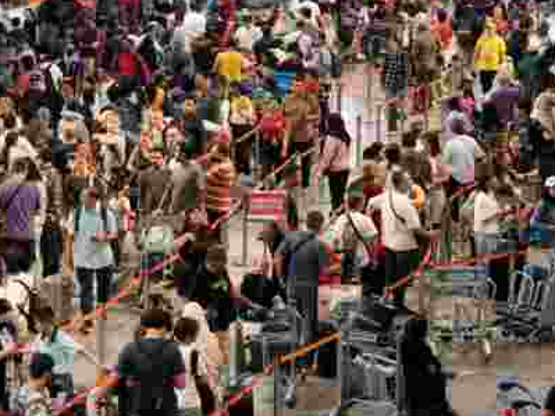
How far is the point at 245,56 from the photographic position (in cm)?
2620

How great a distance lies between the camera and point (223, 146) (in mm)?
19083

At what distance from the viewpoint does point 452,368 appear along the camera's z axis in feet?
52.3

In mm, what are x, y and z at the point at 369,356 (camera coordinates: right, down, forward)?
(628, 1018, 14422)

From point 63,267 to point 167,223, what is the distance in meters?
1.31

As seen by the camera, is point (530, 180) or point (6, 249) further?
point (530, 180)

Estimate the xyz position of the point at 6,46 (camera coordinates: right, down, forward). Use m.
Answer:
(-3.46, -2.06, 26.59)

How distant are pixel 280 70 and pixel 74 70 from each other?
273 cm

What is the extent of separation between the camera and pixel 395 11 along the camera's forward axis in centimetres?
3250

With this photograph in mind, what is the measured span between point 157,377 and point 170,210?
6.29 metres

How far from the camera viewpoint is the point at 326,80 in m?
25.9

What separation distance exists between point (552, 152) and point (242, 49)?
7.41 m

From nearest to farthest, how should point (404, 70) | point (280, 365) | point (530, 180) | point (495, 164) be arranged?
1. point (280, 365)
2. point (495, 164)
3. point (530, 180)
4. point (404, 70)

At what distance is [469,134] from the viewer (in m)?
20.5

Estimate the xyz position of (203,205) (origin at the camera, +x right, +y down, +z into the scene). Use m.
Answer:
(-0.63, -0.02, 17.96)

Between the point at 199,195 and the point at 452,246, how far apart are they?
264 cm

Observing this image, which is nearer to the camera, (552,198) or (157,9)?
(552,198)

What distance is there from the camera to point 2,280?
16737 millimetres

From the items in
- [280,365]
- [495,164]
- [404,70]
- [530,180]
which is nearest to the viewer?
[280,365]

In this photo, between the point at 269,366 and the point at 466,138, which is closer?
the point at 269,366

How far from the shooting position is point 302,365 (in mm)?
15490

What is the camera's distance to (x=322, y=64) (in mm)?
26010

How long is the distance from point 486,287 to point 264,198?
2370 mm
